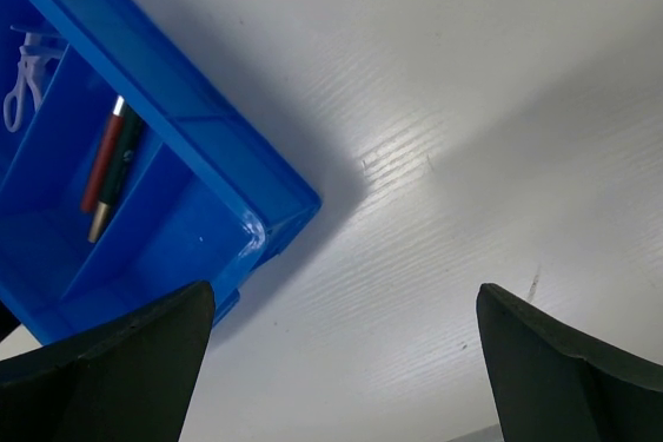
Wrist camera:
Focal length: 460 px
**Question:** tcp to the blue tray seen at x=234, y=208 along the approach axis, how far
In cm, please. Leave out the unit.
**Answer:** 8.0

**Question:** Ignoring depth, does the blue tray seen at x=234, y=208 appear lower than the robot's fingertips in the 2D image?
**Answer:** no

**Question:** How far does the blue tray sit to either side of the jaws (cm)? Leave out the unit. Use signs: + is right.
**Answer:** -5.9

